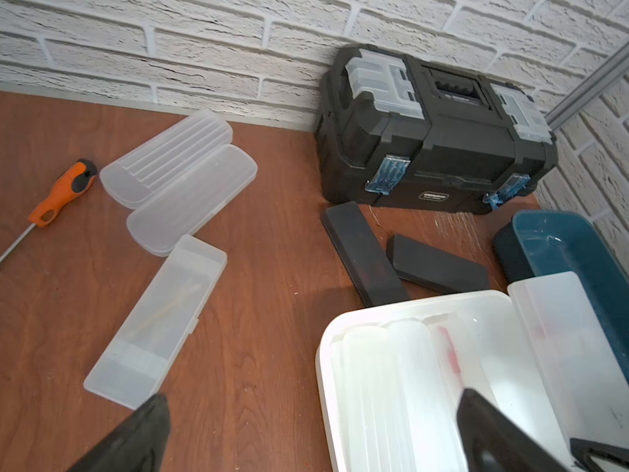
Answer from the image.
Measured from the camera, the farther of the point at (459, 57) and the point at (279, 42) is the point at (459, 57).
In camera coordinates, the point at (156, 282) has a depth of 370 mm.
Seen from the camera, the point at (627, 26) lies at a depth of 566 mm.
